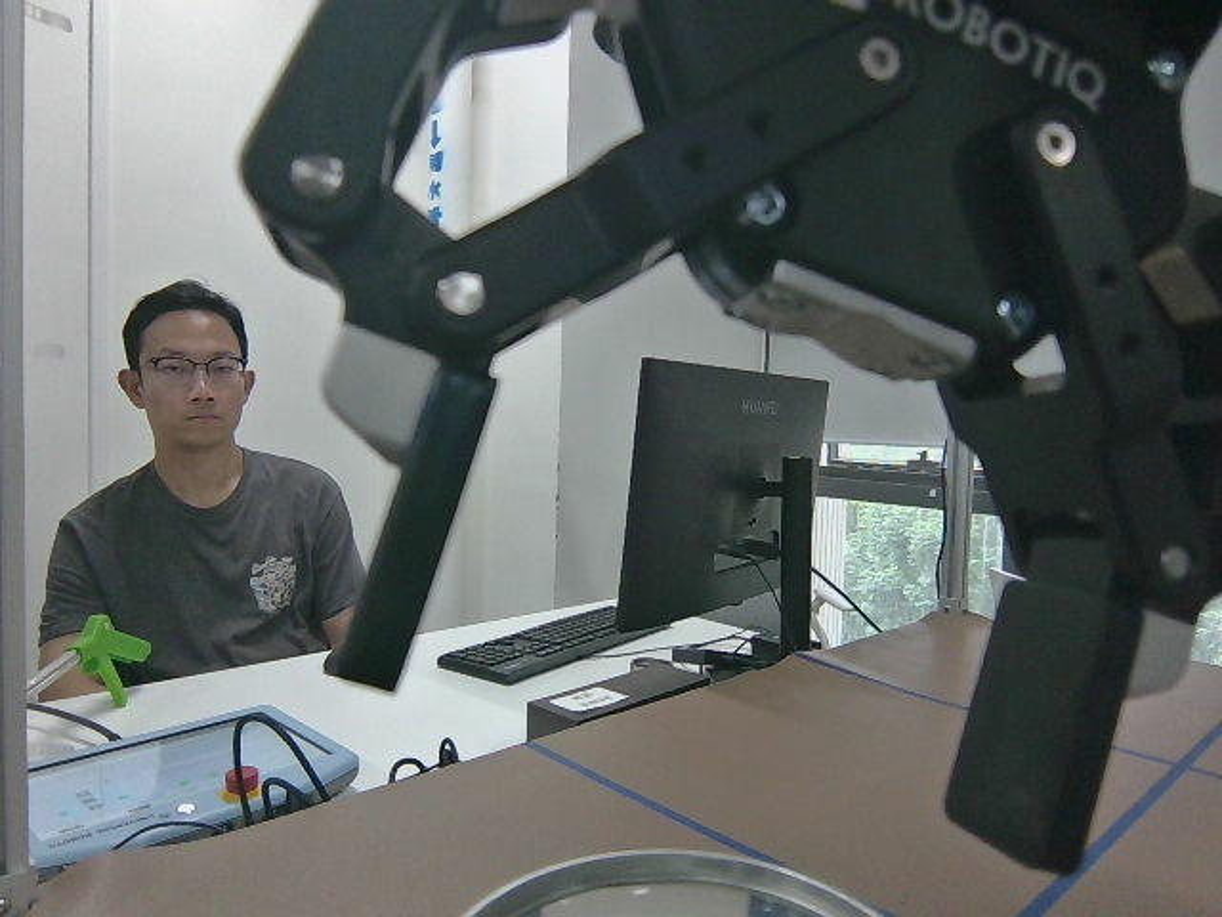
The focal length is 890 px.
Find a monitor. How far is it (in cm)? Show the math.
Pixel: (728, 440)
Endpoints: (714, 611), (738, 371)
Size in pixels = sqrt((738 - 714)^2 + (611 - 371)^2) = 241 px
Actual size: about 31.6 cm
Depth = focal length * actual size / size in pixels = 890 * 31.6 / 241 = 116.7 cm
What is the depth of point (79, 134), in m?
2.05
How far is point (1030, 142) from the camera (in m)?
0.11
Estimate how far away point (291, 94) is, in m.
0.10
